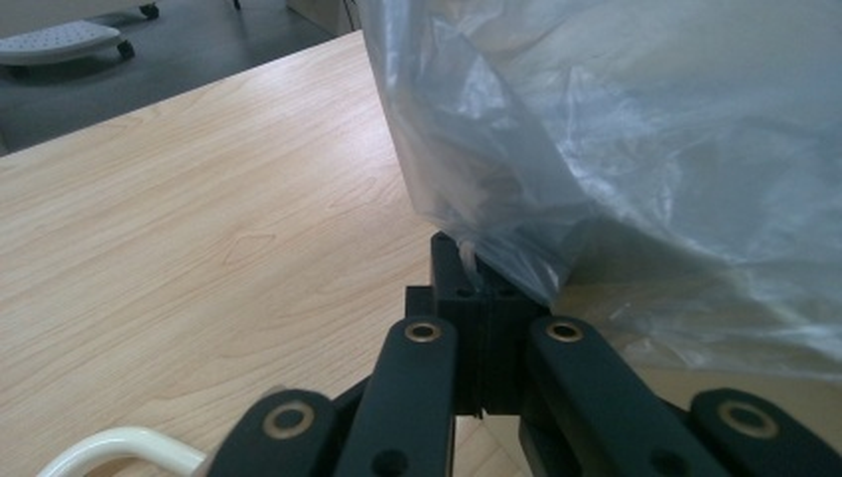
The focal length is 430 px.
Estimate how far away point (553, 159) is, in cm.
8.9
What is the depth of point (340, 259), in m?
0.237
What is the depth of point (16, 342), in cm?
20.3
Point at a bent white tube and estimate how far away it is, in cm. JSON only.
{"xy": [118, 442], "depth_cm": 16.1}
